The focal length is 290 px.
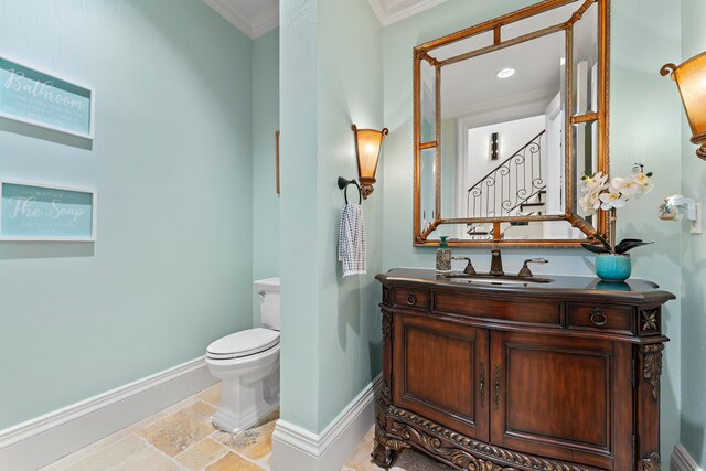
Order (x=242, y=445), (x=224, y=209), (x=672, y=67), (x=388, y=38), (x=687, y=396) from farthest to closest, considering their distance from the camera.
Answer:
(x=224, y=209), (x=388, y=38), (x=242, y=445), (x=687, y=396), (x=672, y=67)

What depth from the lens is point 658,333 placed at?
109 cm

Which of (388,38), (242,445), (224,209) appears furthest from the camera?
(224,209)

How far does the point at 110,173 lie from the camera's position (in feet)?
5.89

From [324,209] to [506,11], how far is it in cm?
161

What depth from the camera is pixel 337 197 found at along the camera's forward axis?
1546mm

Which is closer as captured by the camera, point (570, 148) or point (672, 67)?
point (672, 67)

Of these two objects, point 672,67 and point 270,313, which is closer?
point 672,67

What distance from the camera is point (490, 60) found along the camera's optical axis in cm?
178

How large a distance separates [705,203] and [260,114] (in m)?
2.91

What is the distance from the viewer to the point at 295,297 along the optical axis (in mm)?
1444

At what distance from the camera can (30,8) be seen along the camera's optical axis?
1496mm

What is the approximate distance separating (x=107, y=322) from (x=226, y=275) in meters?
0.86

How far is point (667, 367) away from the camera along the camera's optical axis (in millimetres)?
1367

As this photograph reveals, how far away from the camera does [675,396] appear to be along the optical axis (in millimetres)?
1355

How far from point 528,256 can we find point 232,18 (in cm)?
299

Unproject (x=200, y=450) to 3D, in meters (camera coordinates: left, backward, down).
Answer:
(0.84, -1.61, 1.19)

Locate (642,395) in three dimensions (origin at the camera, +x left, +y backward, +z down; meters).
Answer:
(-1.06, -1.07, 0.59)

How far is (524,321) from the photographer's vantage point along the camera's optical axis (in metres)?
1.22

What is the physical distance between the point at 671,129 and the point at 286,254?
1.92 m

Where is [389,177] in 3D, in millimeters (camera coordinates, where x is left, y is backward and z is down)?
(-265, -2094, -419)

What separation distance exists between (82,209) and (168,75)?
3.62 feet

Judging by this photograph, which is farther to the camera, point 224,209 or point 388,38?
point 224,209
